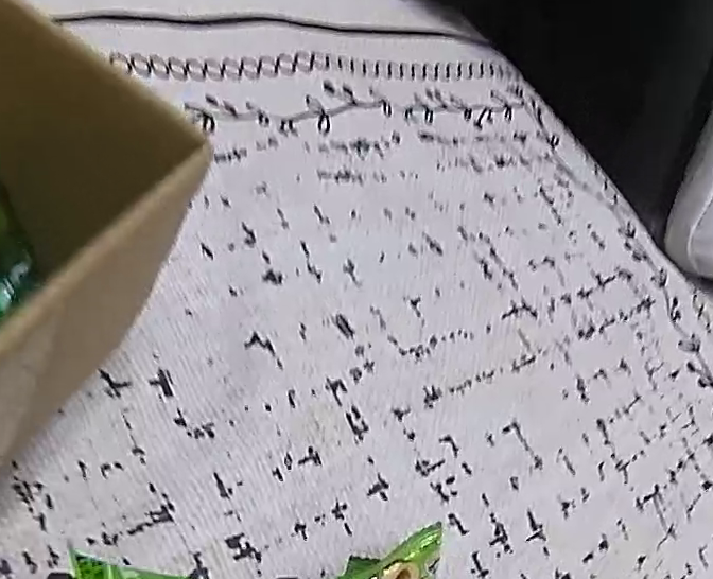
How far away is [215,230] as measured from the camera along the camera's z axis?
11.43 inches

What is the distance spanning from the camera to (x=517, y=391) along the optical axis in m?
0.330

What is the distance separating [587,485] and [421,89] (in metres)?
0.233

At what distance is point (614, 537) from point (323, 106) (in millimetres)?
237

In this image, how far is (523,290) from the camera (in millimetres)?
376

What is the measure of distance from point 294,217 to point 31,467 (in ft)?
0.489

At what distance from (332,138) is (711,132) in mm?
268

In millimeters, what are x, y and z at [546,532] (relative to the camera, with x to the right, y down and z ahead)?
(78, 92, 295)

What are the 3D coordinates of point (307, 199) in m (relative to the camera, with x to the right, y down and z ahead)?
(-0.019, -0.036, 0.320)

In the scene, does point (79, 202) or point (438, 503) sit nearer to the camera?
point (79, 202)

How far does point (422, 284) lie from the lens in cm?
33.4

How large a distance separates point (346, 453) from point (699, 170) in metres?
0.335

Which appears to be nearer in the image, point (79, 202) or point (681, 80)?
point (79, 202)

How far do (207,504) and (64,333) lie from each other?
0.303 ft

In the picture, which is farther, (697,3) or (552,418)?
(697,3)

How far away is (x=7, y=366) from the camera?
0.408 feet

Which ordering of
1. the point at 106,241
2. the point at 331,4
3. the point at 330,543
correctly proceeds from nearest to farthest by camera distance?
the point at 106,241 < the point at 330,543 < the point at 331,4

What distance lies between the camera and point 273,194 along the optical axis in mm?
312

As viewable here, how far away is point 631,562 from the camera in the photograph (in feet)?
1.053

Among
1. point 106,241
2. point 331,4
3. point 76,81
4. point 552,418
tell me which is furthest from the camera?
point 331,4

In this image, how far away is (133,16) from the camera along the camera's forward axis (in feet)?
1.086

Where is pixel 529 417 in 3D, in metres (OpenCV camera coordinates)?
(0.074, 0.051, 0.325)

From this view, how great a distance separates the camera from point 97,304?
0.160m
